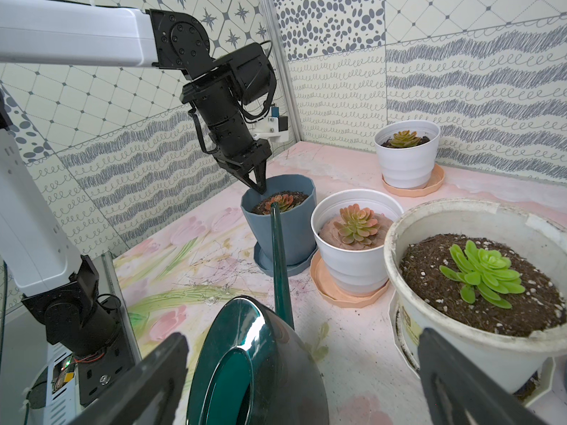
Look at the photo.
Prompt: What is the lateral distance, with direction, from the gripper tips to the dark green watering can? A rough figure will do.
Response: That's 0.03 m to the left.

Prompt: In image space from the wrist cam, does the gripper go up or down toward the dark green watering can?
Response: The answer is down.

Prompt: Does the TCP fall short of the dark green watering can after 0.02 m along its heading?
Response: yes

